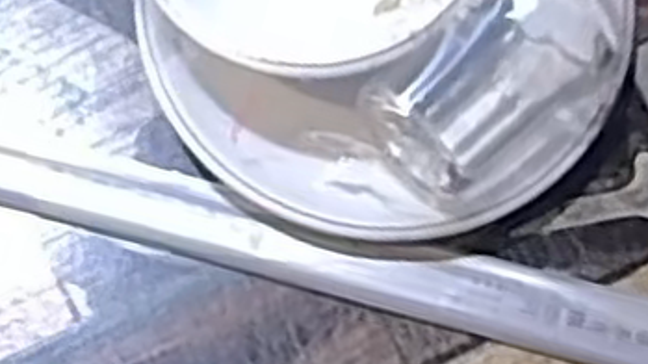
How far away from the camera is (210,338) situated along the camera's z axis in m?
0.402

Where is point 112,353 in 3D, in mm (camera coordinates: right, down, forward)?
(-69, 56, 398)

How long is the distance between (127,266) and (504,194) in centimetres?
12.5

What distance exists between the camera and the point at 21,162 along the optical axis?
1.336 ft

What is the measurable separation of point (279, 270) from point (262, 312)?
0.015 m

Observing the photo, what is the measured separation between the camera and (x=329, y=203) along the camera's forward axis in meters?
0.397

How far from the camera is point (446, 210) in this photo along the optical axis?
399 mm

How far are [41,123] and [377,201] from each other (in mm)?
116

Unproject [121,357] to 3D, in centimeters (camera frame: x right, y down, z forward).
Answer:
(-6.6, 5.7, 39.8)

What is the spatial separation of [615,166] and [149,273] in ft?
0.531

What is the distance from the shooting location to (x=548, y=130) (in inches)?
15.97

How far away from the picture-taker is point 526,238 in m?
0.419

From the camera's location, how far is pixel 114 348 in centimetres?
39.8

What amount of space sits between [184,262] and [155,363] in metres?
0.035

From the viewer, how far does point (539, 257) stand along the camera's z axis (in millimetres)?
418

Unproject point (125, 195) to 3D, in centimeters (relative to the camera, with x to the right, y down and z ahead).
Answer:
(-6.6, 0.5, 40.6)

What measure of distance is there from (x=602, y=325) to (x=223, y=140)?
0.137m

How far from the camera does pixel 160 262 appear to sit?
0.406 meters
